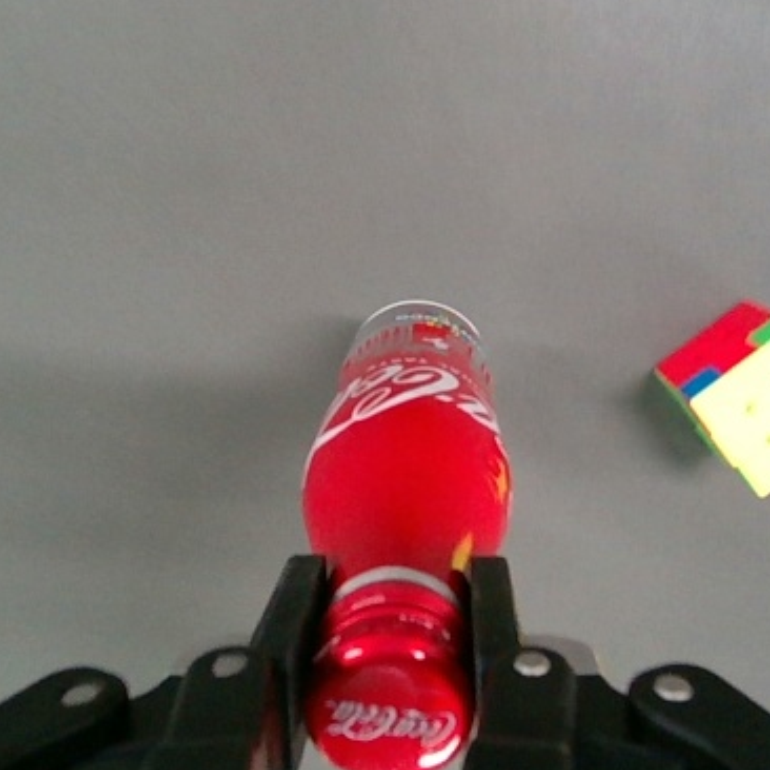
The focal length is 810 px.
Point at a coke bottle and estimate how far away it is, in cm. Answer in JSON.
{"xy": [409, 468], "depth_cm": 17.5}
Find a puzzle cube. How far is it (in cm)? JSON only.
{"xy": [754, 379], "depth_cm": 34.4}
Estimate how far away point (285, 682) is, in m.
0.122
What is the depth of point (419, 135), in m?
0.367
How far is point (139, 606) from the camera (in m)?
0.406
